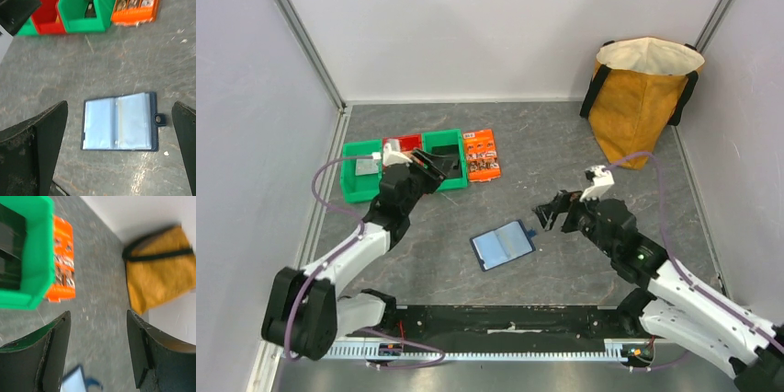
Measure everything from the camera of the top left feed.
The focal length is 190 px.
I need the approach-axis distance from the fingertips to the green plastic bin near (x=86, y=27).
29.5 cm.
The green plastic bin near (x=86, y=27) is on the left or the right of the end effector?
Left.
